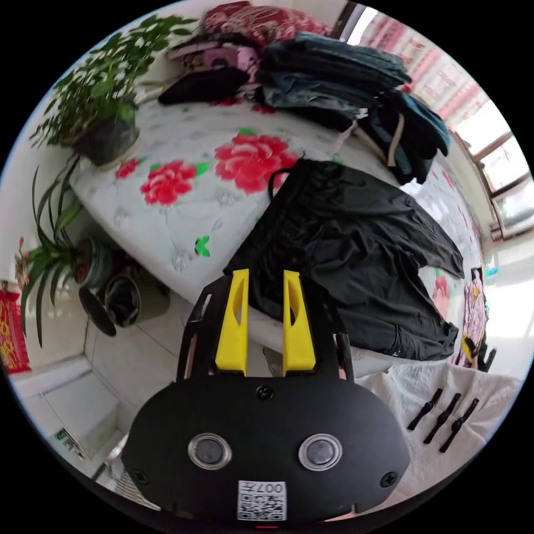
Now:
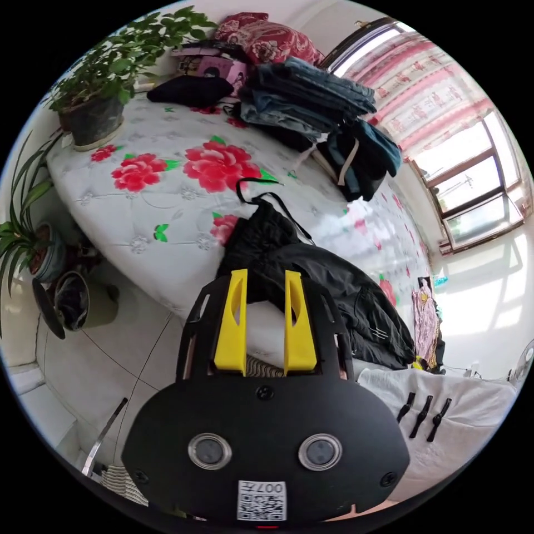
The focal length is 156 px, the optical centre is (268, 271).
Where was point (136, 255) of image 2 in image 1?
[180, 273]
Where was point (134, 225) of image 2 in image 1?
[174, 241]
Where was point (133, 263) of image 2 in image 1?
[178, 281]
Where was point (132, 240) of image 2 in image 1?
[173, 257]
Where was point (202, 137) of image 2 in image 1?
[229, 132]
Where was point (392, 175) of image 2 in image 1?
[444, 154]
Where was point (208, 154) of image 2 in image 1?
[240, 150]
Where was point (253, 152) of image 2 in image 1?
[289, 139]
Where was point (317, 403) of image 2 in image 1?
on the gripper
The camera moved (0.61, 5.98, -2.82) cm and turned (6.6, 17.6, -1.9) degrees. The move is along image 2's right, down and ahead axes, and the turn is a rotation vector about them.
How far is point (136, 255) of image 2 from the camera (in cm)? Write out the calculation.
In image 1: (180, 273)
Lens distortion: too large to triangulate
Depth ≈ 25.8 cm
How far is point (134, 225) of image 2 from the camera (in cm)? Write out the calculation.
In image 1: (174, 241)
Lens distortion: too large to triangulate
Depth ≈ 26.4 cm
